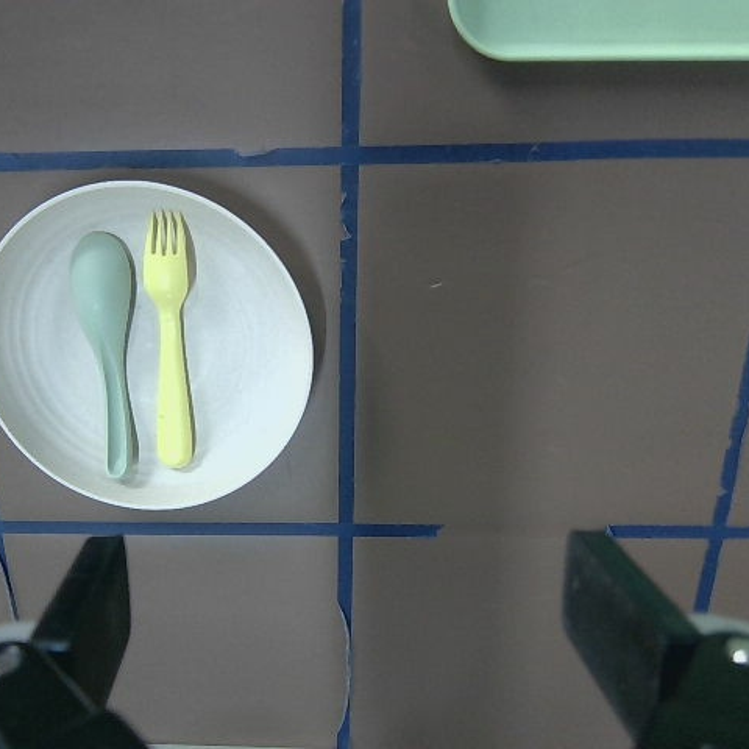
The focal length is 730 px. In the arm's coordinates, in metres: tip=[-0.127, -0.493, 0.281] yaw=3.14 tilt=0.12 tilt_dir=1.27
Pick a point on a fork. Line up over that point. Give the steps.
Fork: at (166, 250)
Going straight down, the gripper lands at: (339, 286)
Error right in the image ≈ -0.098 m
Error up in the image ≈ 0.024 m
Image right, in the arm's axes = (cos(yaw), sin(yaw)) = (cos(3.14), sin(3.14)) = (-1.000, 0.002)
Image up, in the arm's axes = (-sin(yaw), cos(yaw)) = (-0.002, -1.000)
Move = error right × image right + error up × image up = -0.098 × (-1.000, 0.002) + 0.024 × (-0.002, -1.000) = (0.098, -0.024) m
Target = tip + move = (-0.127, -0.493) + (0.098, -0.024) = (-0.029, -0.517) m
Length of the move = √(0.098² + (-0.024)²) = 0.101 m
Lined up before the move (within 0.02 m)? 0.101 ≥ 0.02, so no
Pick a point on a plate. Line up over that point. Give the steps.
Plate: at (250, 350)
Going straight down, the gripper lands at: (339, 286)
Error right in the image ≈ -0.054 m
Error up in the image ≈ -0.038 m
Image right, in the arm's axes = (cos(yaw), sin(yaw)) = (cos(3.14), sin(3.14)) = (-1.000, 0.002)
Image up, in the arm's axes = (-sin(yaw), cos(yaw)) = (-0.002, -1.000)
Move = error right × image right + error up × image up = -0.054 × (-1.000, 0.002) + (-0.038) × (-0.002, -1.000) = (0.054, 0.038) m
Target = tip + move = (-0.127, -0.493) + (0.054, 0.038) = (-0.073, -0.455) m
Length of the move = √(0.054² + 0.038²) = 0.066 m
Lined up before the move (within 0.02 m)? 0.066 ≥ 0.02, so no
